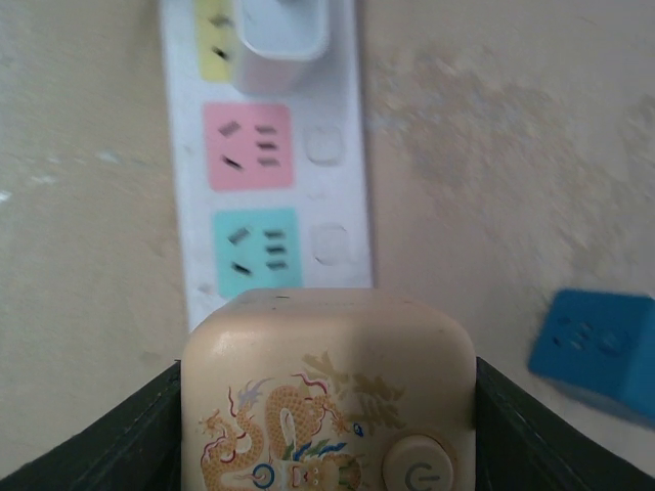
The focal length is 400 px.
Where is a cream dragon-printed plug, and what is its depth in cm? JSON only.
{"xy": [317, 389], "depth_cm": 7.5}
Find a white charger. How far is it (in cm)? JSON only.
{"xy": [280, 36], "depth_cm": 13.4}
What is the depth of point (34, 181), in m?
0.16
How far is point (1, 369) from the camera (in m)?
0.16
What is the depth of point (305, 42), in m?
0.14
